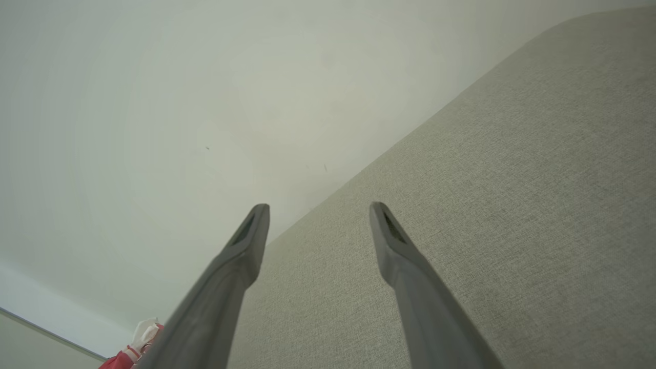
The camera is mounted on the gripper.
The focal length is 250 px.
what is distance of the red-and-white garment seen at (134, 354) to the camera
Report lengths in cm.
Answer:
44.5 cm
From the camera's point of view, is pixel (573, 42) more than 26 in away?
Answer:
no
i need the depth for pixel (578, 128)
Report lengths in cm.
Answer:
20.7 cm
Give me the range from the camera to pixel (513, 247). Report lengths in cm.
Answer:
18.2 cm
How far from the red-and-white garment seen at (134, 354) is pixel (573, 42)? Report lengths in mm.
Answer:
846 mm
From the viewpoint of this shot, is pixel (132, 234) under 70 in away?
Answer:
yes
